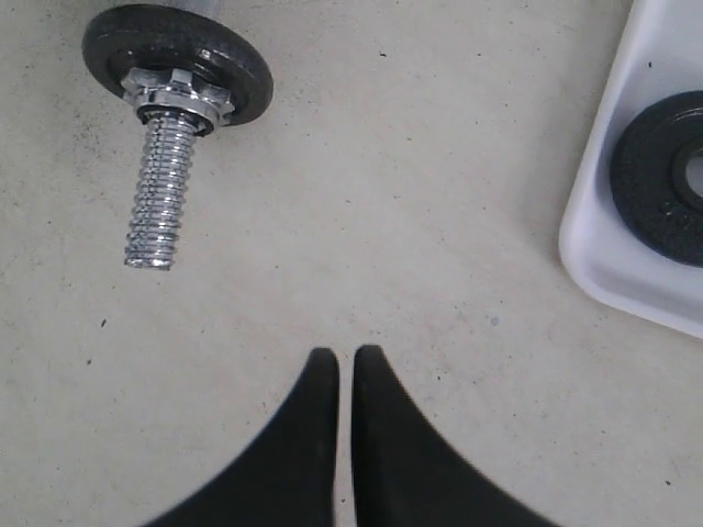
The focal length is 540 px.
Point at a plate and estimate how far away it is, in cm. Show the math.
Pixel: (666, 177)
Edges: (656, 103), (656, 250)
Size in pixels = 250 - 103 = 147 px
Real size ≈ 7.8 cm
Depth = focal length · real size / size in pixels = 540 · 7.8 / 147 = 28.7 cm
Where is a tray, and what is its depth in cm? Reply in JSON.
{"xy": [598, 253], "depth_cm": 28.9}
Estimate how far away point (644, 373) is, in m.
0.278
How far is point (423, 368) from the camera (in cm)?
28.8
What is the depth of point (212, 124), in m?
0.259
